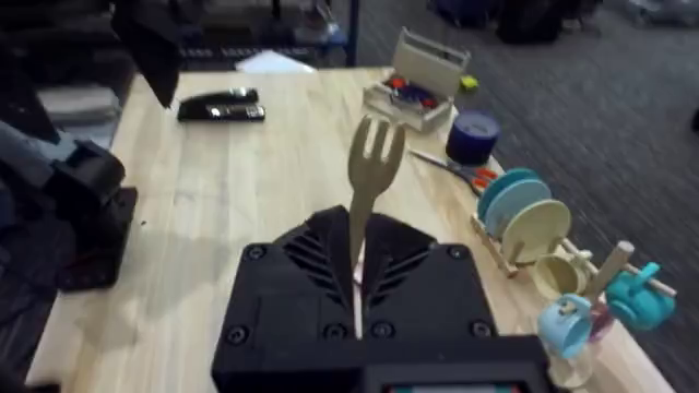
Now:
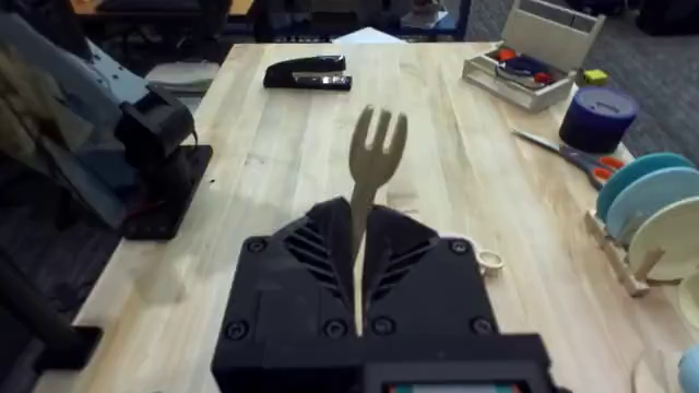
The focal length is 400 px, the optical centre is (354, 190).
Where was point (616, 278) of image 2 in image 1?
[496, 266]
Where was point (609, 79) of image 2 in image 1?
[479, 85]
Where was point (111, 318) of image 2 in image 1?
[67, 369]
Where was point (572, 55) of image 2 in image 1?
[450, 83]
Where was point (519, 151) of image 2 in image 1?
[416, 168]
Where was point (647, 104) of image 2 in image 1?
[510, 105]
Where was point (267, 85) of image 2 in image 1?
[181, 120]
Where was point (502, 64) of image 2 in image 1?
[395, 92]
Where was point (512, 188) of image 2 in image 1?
[414, 201]
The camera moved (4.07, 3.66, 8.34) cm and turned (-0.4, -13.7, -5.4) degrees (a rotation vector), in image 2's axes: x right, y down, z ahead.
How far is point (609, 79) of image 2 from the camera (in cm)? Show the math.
In image 1: (479, 85)
Lens distortion: small
Corrected for the turn = (479, 85) rotated by (0.4, 13.7, 5.4) degrees = (606, 88)
Shift in y = 88 - 79 = 9 px, too small to triangulate
Depth: about 264.4 cm
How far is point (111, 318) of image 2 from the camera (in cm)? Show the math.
In image 1: (67, 369)
Lens distortion: small
Corrected for the turn = (67, 369) rotated by (0.4, 13.7, 5.4) degrees = (180, 323)
Shift in x = 180 - 111 = 69 px
Pixels from centre = 180 - 354 = -174 px
Depth = (focal length * move right - pixels from centre * move ahead) / shift = (400 * 4.07 - (-174) * 8.34) / 69 = (1628 - (-1451.16)) / 69 = 3079.16 / 69 = 44.6 cm
